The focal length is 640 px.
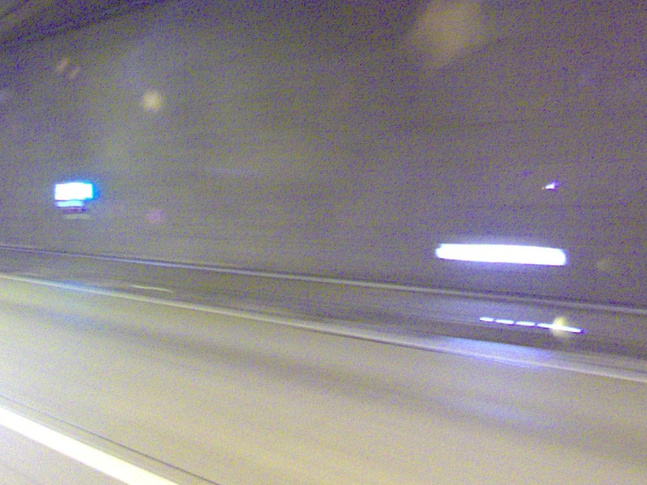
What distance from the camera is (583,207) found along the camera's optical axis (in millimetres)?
6944

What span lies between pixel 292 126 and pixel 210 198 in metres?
2.09

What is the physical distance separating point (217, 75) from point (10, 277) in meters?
5.41

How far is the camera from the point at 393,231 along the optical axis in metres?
8.44

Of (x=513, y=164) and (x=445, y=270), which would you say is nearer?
(x=513, y=164)

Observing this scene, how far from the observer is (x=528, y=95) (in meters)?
7.16

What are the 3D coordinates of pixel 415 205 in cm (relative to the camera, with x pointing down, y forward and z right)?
(-46, 815, 116)

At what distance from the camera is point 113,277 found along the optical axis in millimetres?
10591

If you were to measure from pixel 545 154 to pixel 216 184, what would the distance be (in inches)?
211

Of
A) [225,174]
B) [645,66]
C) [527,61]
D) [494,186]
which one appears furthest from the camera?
[225,174]

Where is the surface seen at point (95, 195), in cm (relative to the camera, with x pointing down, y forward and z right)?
(-92, 1261, -457)

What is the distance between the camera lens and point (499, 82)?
7360mm

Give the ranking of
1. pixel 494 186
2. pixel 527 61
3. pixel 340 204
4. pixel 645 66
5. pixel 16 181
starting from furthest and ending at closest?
1. pixel 16 181
2. pixel 340 204
3. pixel 494 186
4. pixel 527 61
5. pixel 645 66

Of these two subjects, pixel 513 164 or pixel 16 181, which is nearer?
pixel 513 164

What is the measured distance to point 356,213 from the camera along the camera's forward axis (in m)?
8.74

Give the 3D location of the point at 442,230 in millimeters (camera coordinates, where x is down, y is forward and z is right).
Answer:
(-151, 7996, 1460)

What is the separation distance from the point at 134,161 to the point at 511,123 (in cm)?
714

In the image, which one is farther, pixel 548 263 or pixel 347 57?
pixel 347 57

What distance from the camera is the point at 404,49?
8066 millimetres

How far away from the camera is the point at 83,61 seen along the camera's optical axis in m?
12.4

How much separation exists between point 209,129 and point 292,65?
1999mm

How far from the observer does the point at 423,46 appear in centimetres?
785

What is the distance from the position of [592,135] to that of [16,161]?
12577 mm
